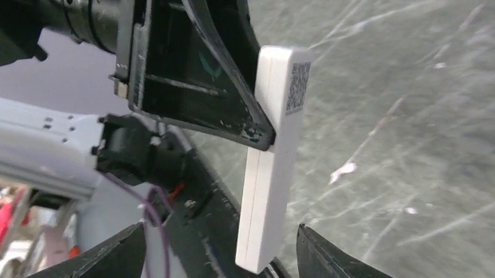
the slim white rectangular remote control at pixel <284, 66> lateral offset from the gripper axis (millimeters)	right 33
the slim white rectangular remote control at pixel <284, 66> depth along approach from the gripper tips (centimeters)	8.5
